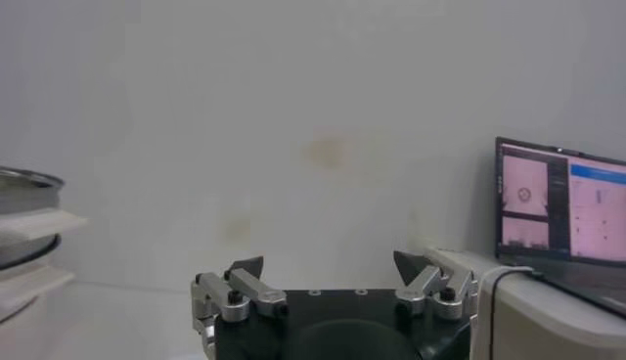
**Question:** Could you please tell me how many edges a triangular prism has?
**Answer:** A triangular prism has nine edges.

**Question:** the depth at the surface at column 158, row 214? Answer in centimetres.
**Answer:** 61.8 centimeters

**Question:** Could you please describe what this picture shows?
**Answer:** A black and silver gripper faces a pale, lightly stained wall, with a lit screen on the right and round metallic objects by white ledges on the left.

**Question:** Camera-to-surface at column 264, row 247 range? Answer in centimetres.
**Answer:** 65.5 centimeters

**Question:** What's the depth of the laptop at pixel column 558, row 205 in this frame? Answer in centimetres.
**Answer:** 69.2 centimeters

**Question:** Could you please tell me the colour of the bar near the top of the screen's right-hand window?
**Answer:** Blue

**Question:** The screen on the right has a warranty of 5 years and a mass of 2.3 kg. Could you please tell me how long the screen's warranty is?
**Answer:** 5 years

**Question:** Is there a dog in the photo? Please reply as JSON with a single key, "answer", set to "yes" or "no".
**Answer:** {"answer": "no"}

